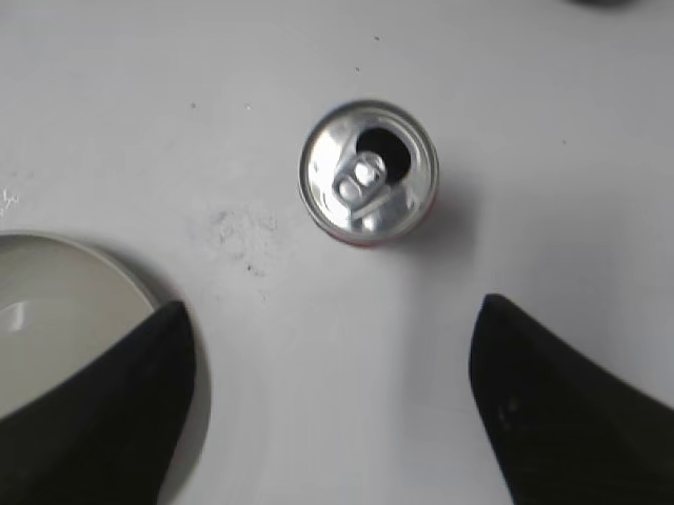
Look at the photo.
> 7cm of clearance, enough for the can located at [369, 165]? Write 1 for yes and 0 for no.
1
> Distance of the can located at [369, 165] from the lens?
19.0cm
